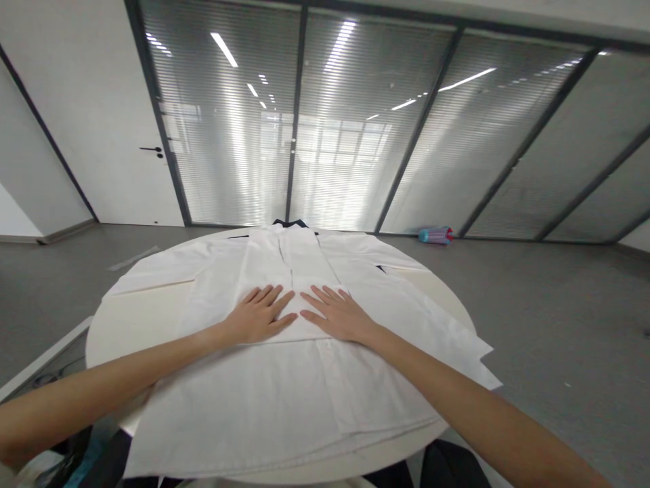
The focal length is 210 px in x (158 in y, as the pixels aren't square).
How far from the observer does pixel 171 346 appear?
280mm

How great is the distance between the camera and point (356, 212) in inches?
261.77

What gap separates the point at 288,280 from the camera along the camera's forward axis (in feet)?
1.627

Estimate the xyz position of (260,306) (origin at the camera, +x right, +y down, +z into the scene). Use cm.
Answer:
(-12.4, 15.8, 39.6)

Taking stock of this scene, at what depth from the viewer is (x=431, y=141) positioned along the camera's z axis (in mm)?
3259

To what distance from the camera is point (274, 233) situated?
70.9 centimetres

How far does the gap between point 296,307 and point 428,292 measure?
1.109 ft

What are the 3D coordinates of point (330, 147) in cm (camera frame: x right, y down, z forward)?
(13.6, -408.7, 690.4)

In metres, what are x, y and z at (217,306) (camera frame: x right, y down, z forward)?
(-0.217, 0.169, 0.411)

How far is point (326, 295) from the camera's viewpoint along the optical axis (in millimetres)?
464

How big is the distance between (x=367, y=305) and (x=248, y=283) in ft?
0.885

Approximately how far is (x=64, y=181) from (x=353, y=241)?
2914 mm

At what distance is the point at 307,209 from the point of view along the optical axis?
5.313 metres

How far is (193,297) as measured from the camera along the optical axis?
0.427 meters

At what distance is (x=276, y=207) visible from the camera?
5.249m
